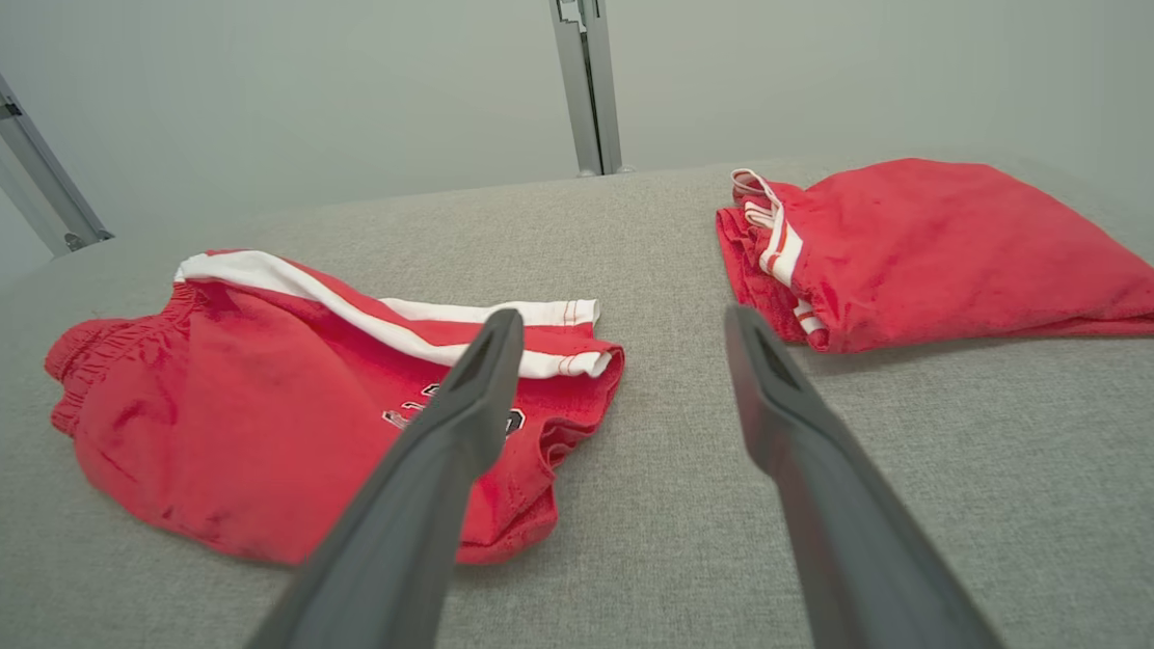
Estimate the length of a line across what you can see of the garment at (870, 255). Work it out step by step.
Actual span: about 21.6 cm
Opposite edges: (726, 263), (1117, 242)
Span in the image = sqrt((1117 - 726)^2 + (263 - 242)^2) = 392 px
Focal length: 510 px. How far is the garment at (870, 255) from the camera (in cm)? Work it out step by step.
Distance = focal length * actual span / span in the image = 510 * 21.6 / 392 = 28.1 cm
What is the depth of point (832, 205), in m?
0.336
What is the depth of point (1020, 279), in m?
0.254
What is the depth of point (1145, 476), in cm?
19.1
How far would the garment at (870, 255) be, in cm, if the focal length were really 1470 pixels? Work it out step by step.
Distance = focal length * actual span / span in the image = 1470 * 21.6 / 392 = 81.0 cm
